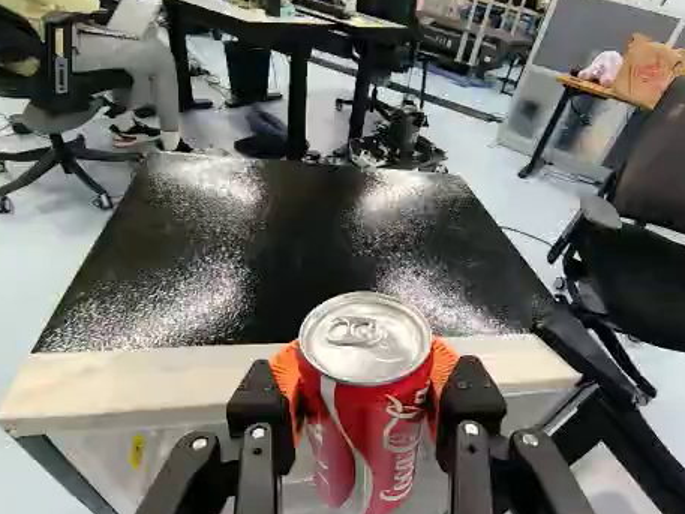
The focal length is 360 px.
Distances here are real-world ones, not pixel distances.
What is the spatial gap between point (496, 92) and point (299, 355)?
236.53 inches

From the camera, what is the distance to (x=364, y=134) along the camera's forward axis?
2.80 meters

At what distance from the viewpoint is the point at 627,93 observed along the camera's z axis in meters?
2.23

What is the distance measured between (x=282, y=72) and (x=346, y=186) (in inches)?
166.97

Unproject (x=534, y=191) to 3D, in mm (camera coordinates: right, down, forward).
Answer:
(1451, -495, 2646)

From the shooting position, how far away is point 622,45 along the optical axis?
2.53 meters

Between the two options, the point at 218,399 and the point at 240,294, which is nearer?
the point at 218,399

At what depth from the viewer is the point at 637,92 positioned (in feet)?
7.19

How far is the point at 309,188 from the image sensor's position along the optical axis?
0.48 metres

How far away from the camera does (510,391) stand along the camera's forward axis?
280 millimetres

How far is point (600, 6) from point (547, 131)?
88.2cm

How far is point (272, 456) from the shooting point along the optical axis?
113mm

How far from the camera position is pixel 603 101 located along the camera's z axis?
9.011 feet

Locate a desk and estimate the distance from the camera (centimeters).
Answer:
(278, 23), 163.3 centimeters

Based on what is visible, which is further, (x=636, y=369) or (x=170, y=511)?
(x=636, y=369)

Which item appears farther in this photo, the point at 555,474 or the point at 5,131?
the point at 5,131

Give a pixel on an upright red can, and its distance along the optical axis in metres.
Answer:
(369, 427), 0.135 metres

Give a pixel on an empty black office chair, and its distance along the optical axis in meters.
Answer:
(676, 195), 1.112 meters

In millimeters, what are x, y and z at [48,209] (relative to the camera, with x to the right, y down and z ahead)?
(-1315, -211, 1697)

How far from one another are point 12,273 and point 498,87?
5996 millimetres
